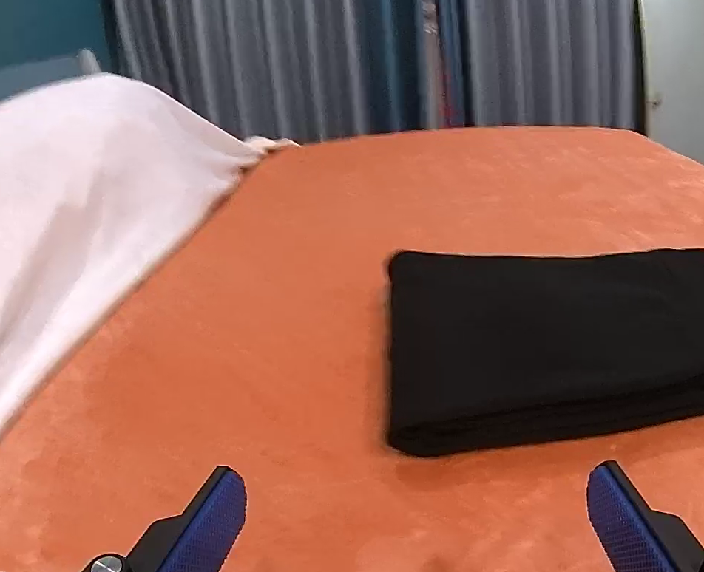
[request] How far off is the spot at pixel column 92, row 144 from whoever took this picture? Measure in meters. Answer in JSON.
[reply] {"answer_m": 0.675}
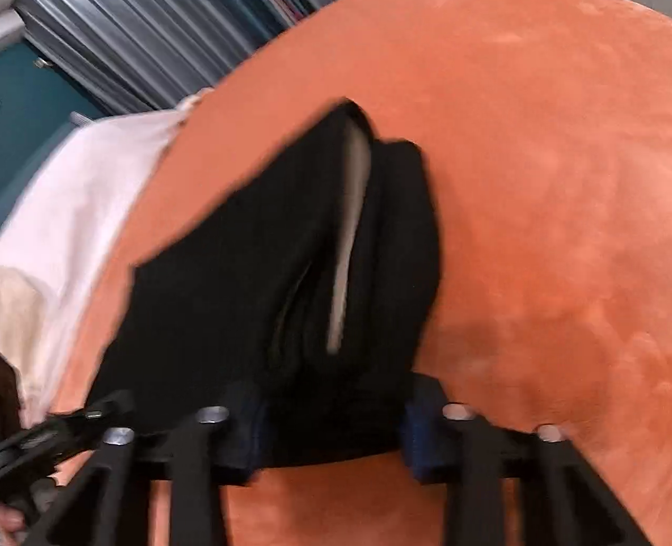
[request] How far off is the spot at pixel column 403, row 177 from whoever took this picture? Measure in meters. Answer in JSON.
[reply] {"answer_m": 0.177}
